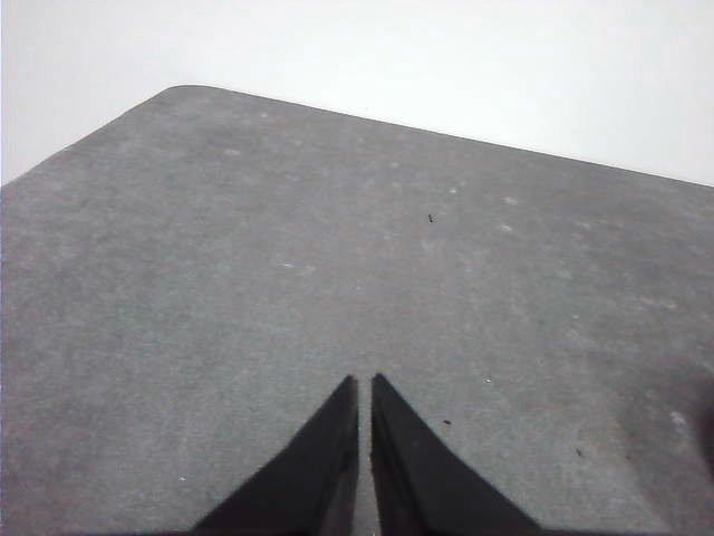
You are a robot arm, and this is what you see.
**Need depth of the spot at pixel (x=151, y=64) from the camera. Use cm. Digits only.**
68.7

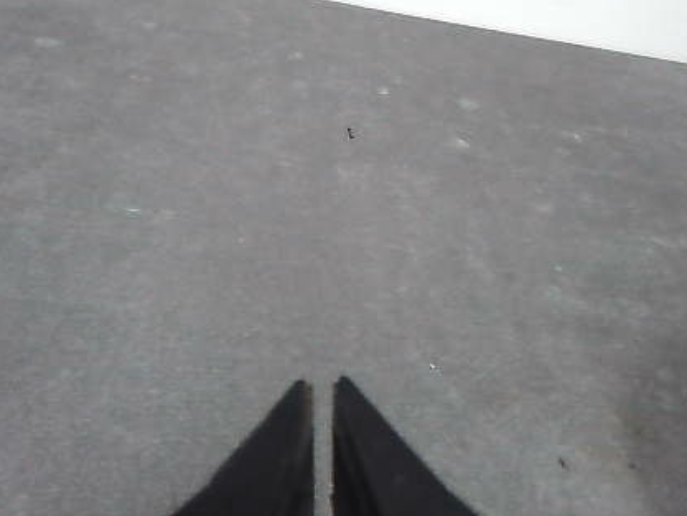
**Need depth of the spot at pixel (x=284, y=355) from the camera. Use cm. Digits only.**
30.4

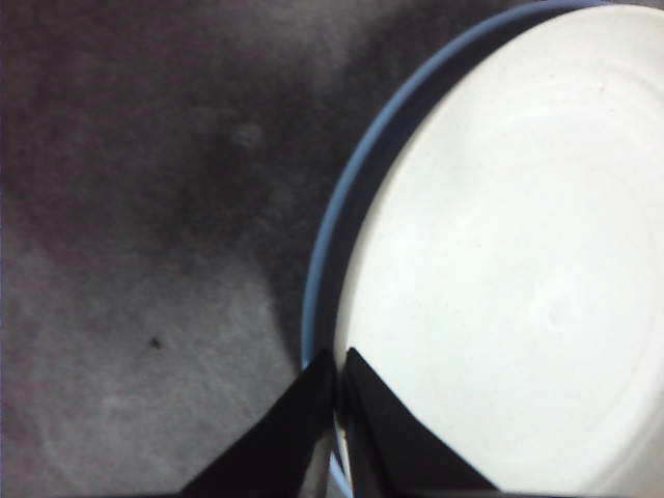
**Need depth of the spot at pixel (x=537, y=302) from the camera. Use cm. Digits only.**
18.3

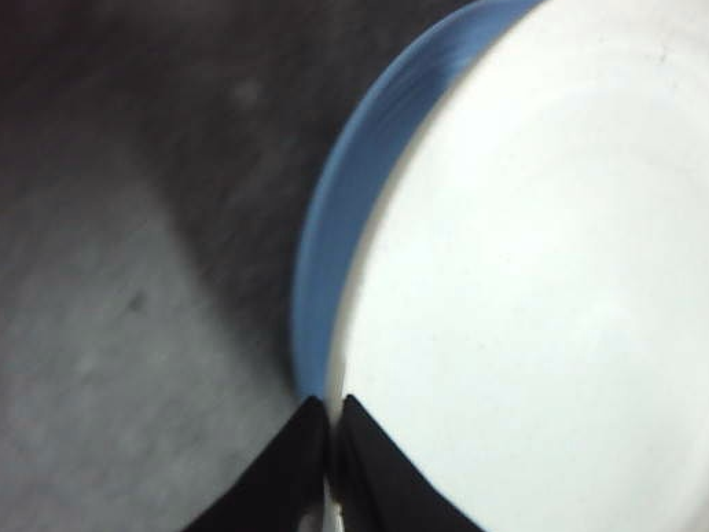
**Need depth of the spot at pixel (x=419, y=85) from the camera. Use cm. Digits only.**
20.3

